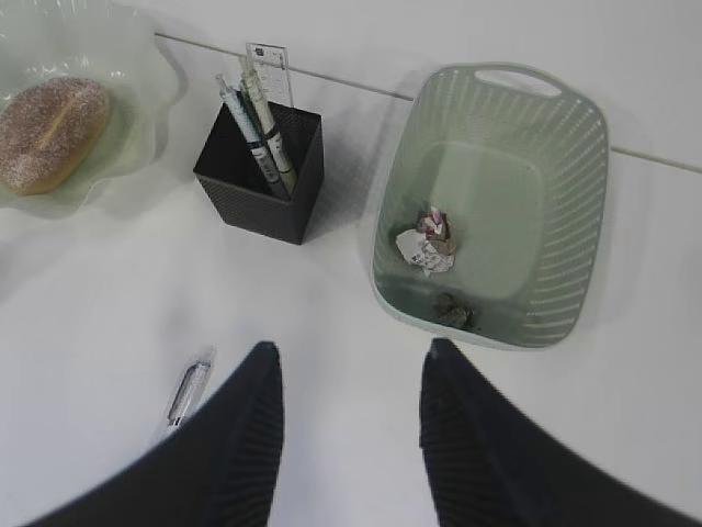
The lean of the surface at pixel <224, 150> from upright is 4°.
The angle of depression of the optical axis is 75°.
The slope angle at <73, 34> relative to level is 54°.
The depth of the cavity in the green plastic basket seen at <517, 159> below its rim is 8.5 cm.
